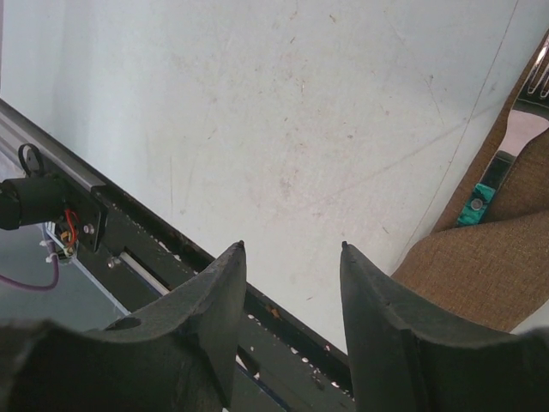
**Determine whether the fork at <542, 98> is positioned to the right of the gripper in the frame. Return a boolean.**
true

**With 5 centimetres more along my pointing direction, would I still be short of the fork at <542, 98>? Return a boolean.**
true

